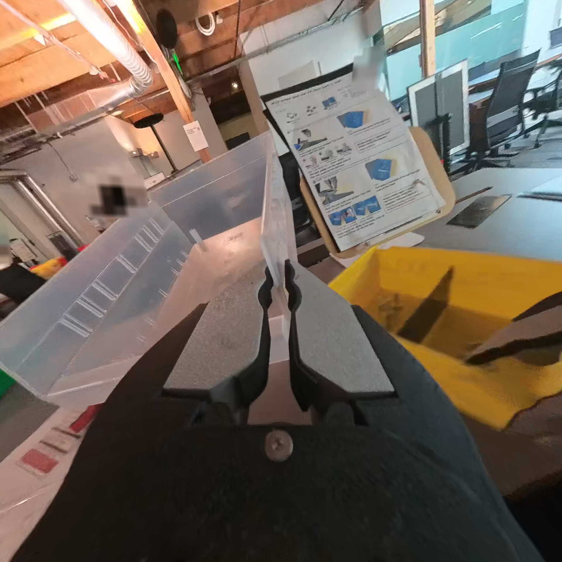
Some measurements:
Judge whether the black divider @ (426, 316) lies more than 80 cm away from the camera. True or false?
false
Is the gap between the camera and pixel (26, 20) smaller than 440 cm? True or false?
true
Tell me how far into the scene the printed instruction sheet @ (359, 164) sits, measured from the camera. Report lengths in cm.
56.1
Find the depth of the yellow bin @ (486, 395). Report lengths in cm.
23.8
